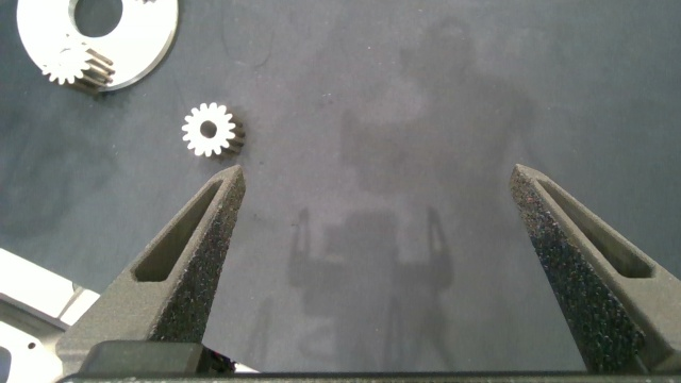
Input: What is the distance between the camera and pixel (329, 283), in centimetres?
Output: 28.4 centimetres
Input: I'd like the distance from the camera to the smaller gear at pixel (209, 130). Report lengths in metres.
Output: 0.276 metres
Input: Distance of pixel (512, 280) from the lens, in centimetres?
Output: 27.6 centimetres
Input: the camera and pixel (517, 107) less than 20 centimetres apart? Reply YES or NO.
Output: NO
